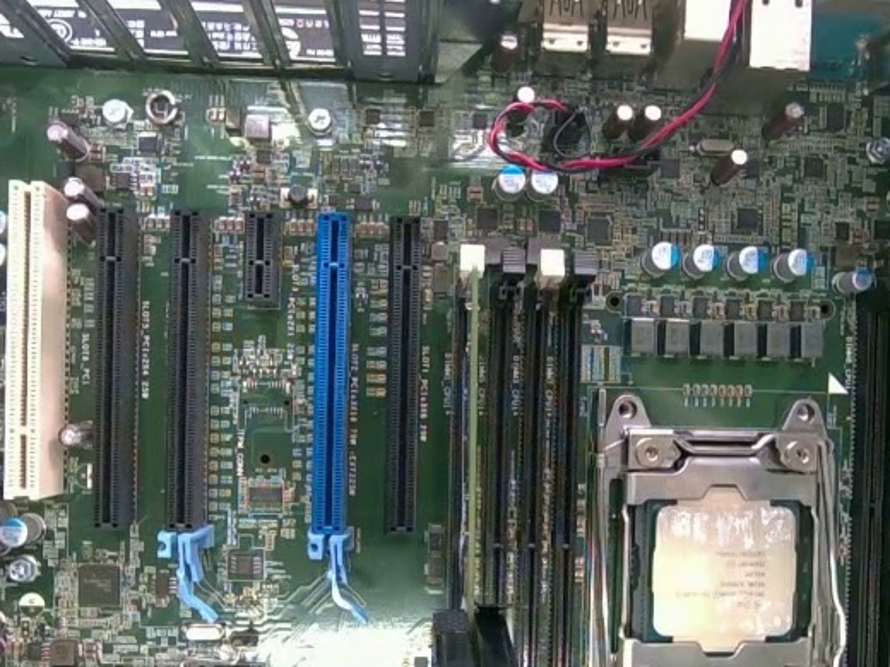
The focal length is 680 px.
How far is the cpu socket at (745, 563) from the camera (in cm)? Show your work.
Actual size ~ 7.6 cm
Endpoints: (589, 559), (836, 566)
Apparent size = sqrt((836 - 589)**2 + (566 - 559)**2) = 247 px
Depth = focal length * actual size / apparent size = 680 * 7.6 / 247 = 20.9 cm
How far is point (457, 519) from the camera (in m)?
0.200
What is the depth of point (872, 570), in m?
0.208
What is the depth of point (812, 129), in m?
0.207
